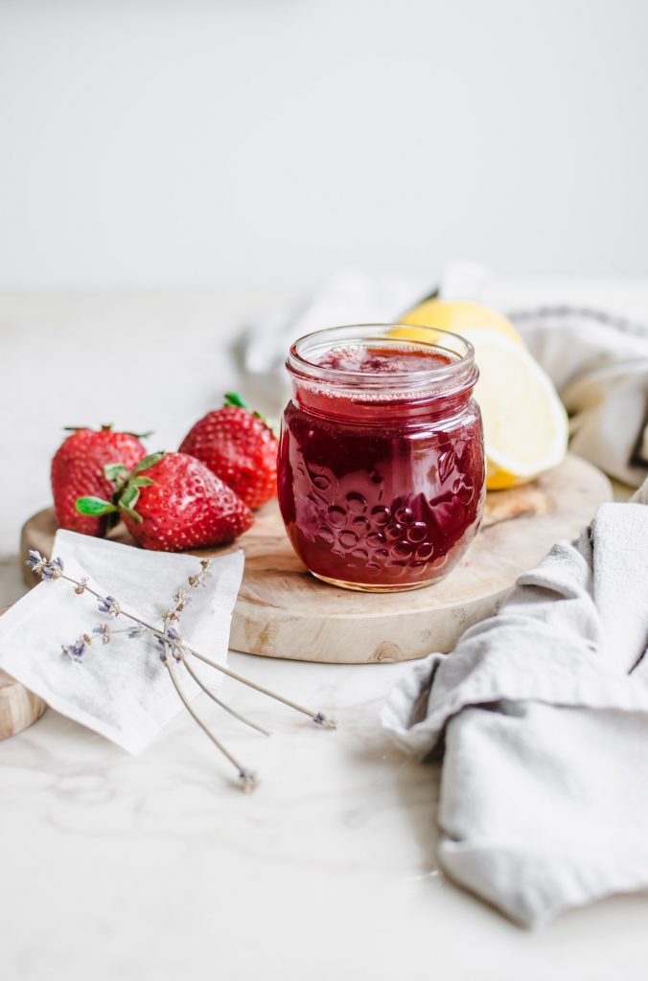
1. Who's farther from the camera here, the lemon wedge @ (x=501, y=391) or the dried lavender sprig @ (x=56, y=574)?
the lemon wedge
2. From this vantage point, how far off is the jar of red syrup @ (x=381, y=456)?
19.5 inches
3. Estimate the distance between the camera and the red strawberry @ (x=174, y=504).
21.0 inches
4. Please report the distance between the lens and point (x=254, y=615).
19.9 inches
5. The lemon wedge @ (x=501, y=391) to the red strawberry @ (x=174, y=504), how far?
5.9 inches
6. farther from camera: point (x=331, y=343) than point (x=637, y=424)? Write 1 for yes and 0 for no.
0
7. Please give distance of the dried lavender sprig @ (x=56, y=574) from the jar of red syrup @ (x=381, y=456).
4.4 inches
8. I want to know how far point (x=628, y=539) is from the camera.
19.1 inches
